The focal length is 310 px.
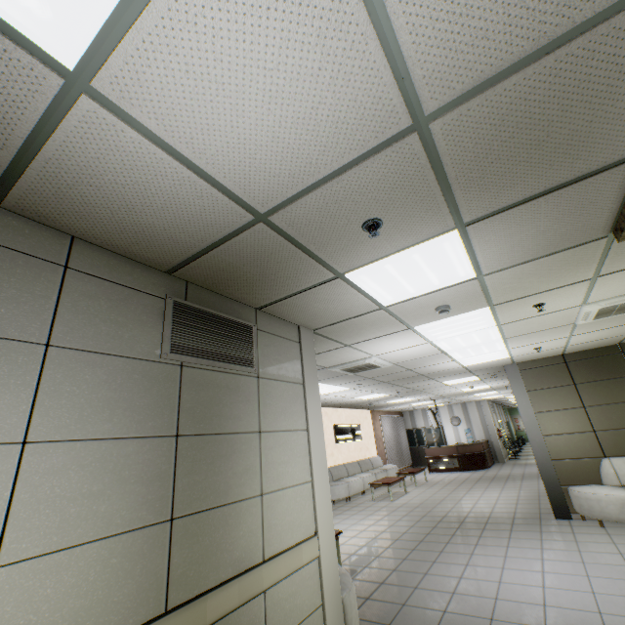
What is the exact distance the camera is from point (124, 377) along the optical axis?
1.96m

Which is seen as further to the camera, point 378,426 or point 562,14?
point 378,426

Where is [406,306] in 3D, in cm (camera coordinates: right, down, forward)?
(107, -7, 355)

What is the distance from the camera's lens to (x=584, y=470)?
654 centimetres

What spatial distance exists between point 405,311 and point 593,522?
6.47 metres

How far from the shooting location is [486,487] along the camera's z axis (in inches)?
417

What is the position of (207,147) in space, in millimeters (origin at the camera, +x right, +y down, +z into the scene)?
(-493, -773, 1469)

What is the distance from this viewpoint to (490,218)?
7.18 feet

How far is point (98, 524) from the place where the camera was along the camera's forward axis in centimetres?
163

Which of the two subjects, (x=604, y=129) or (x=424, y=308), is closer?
(x=604, y=129)

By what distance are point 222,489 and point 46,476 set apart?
112 cm

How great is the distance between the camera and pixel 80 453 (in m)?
1.66

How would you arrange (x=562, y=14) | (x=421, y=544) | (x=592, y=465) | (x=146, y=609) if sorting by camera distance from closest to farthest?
(x=562, y=14)
(x=146, y=609)
(x=421, y=544)
(x=592, y=465)

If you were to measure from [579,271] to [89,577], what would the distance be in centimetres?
448

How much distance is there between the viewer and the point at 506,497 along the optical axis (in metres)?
8.91

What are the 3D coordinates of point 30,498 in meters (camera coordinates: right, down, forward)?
(-1.31, 0.87, 1.46)

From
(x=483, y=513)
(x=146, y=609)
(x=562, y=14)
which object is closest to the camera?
(x=562, y=14)

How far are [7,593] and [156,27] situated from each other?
2.28 meters

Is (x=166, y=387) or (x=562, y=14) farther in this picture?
(x=166, y=387)

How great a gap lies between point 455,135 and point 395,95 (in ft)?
1.35

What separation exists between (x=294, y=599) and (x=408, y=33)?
366 cm

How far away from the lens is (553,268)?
3021 millimetres

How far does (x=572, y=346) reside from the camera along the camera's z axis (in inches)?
257
